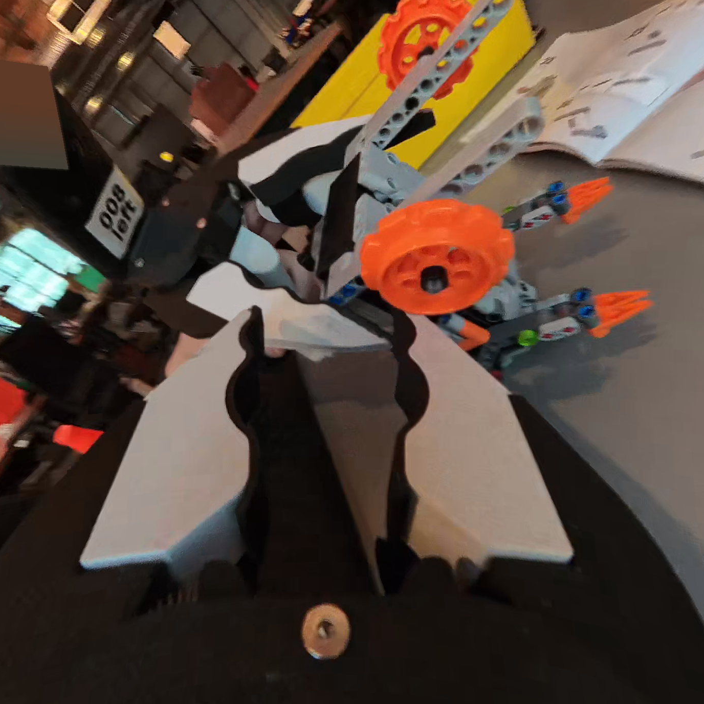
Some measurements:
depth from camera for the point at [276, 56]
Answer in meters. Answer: about 2.086 meters
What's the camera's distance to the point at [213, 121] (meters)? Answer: about 2.486 meters
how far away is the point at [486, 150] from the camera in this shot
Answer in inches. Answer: about 4.1 inches
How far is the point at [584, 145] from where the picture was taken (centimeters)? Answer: about 26.4 centimeters
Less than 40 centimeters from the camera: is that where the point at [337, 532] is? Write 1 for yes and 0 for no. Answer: 1
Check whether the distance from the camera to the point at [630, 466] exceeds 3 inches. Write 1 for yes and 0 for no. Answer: 1
